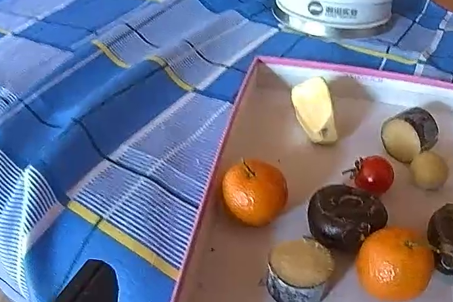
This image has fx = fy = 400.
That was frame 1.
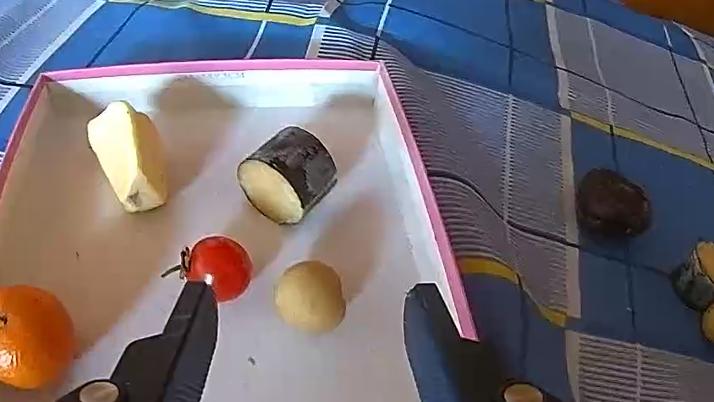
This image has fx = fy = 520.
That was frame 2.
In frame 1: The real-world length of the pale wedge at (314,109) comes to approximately 52mm.
